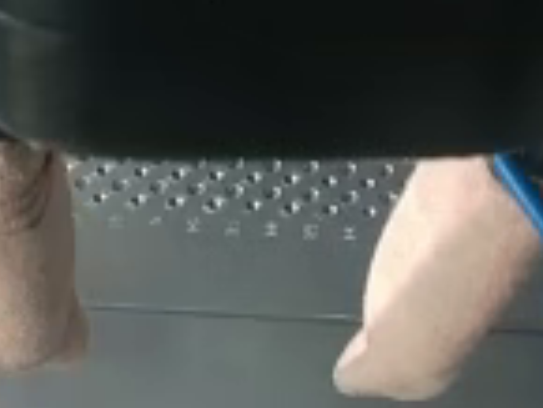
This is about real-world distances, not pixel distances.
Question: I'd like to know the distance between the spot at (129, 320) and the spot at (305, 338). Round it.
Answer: ~8 cm

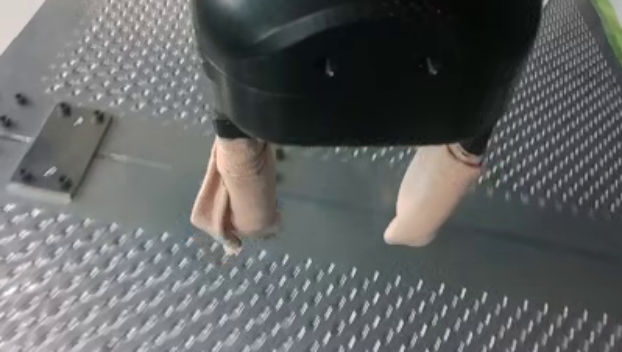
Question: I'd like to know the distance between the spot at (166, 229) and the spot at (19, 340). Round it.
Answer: ~12 cm

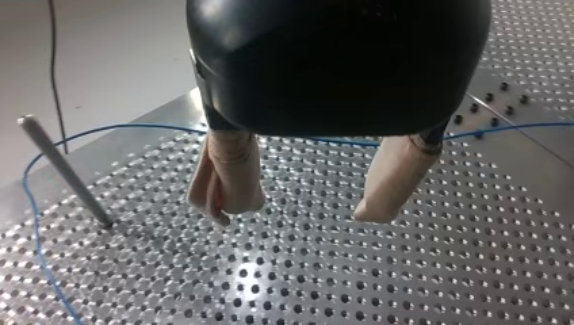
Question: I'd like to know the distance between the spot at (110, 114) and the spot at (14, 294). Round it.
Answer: ~117 cm

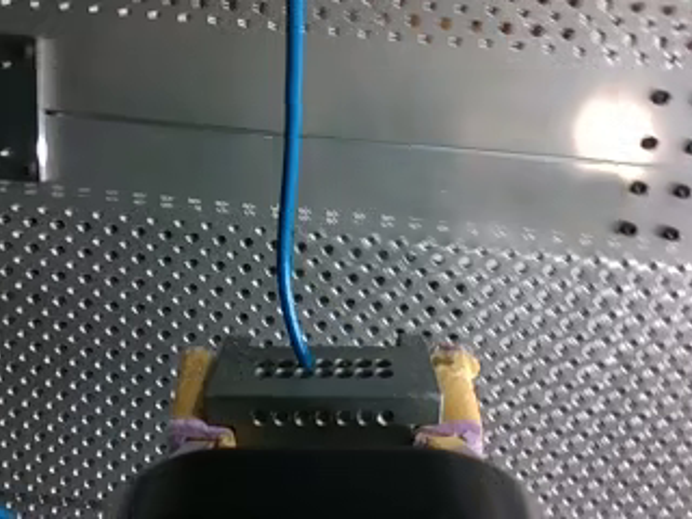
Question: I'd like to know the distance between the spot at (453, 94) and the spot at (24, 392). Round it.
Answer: ~40 cm

